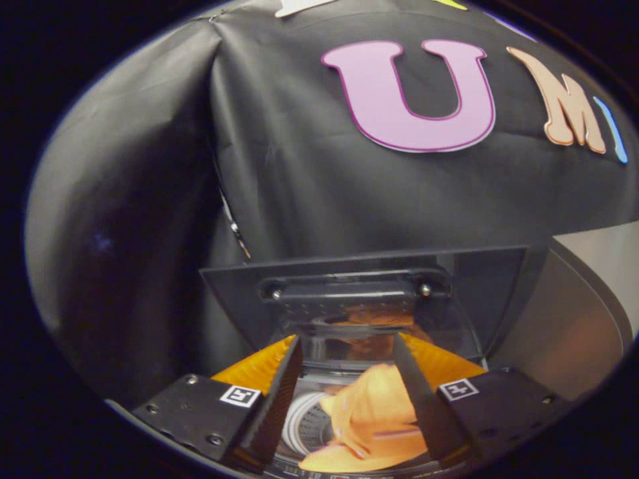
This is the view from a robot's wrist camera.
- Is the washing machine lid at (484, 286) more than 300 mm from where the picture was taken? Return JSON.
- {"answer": false}
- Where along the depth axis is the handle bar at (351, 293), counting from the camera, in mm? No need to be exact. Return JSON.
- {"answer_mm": 170}
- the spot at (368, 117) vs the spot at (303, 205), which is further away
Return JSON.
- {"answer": "spot at (303, 205)"}
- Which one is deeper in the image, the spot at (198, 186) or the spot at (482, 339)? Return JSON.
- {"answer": "spot at (198, 186)"}
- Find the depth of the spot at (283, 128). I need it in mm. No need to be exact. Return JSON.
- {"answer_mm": 355}
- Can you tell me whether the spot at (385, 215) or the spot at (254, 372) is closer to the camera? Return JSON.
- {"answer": "spot at (254, 372)"}
